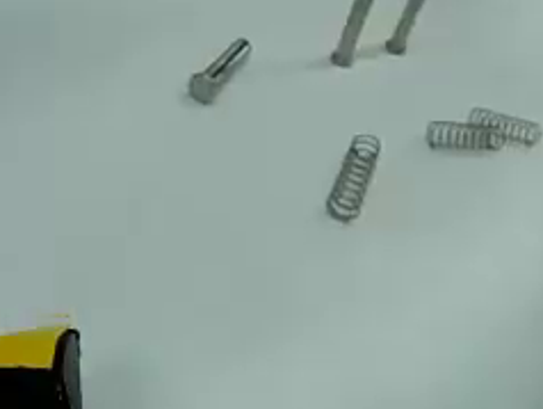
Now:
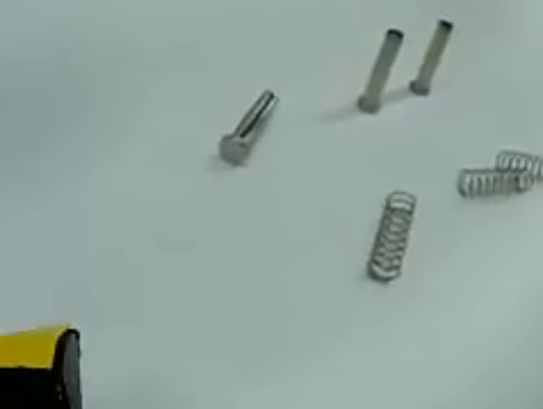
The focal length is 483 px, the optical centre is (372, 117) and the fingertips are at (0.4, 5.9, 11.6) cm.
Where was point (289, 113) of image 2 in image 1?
[262, 61]
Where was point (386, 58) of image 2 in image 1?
[359, 12]
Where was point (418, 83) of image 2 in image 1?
[394, 42]
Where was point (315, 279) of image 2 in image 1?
[274, 214]
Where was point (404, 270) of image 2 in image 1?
[365, 210]
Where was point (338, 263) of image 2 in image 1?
[298, 199]
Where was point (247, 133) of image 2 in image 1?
[218, 74]
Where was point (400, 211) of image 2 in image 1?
[364, 154]
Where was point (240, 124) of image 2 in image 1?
[211, 65]
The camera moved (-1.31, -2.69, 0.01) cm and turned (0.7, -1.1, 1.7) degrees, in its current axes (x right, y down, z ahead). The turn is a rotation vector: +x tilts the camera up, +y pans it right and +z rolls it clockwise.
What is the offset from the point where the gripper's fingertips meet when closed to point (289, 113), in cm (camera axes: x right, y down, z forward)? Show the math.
Match in image 1: (262, 61)
Lens distortion: small
With the camera's turn undone = (262, 61) rotated by (-0.7, 1.1, -1.7) degrees = (270, 70)
Shift in y = 70 − 113 = -43 px
Pixels from centre = 70 − 117 = -47 px
Depth = (focal length × move down − pixels from centre × move ahead) ÷ shift = (483 × (-2.69) − (-47) × 0.01) ÷ (-43) = (-1299.27 − (-0.47)) ÷ (-43) = -1298.8 ÷ (-43) = 30.2 cm
Right of the camera = (x − centre x) × depth ÷ focal length = (289 − 372) × 30.2 ÷ 483 = -5.2 cm
Down from the camera = (y − centre y) × depth ÷ focal length = (113 − 117) × 30.2 ÷ 483 = -0.3 cm
From the fingertips = (right, down, depth) − fingertips = (-5.2, -0.3, 30.2) − (0.4, 5.9, 11.6) = (-5.6, -6.2, 18.6) cm
Would the fingertips close on that exact spot? no
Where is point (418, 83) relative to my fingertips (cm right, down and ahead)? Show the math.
Match in image 1: (394, 42)
Lens distortion: small
With the camera's turn undone = (394, 42) rotated by (-0.7, 1.1, -1.7) degrees = (401, 47)
Shift in y = 47 − 83 = -36 px
Pixels from centre = 47 − 117 = -70 px
Depth = (focal length × move down − pixels from centre × move ahead) ÷ shift = (483 × (-2.69) − (-70) × 0.01) ÷ (-36) = (-1299.27 − (-0.7)) ÷ (-36) = -1298.57 ÷ (-36) = 36.1 cm
Right of the camera = (x − centre x) × depth ÷ focal length = (418 − 372) × 36.1 ÷ 483 = 3.4 cm
Down from the camera = (y − centre y) × depth ÷ focal length = (83 − 117) × 36.1 ÷ 483 = -2.5 cm
From the fingertips = (right, down, depth) − fingertips = (3.4, -2.5, 36.1) − (0.4, 5.9, 11.6) = (3.0, -8.4, 24.5) cm
Would the fingertips close on that exact spot? no
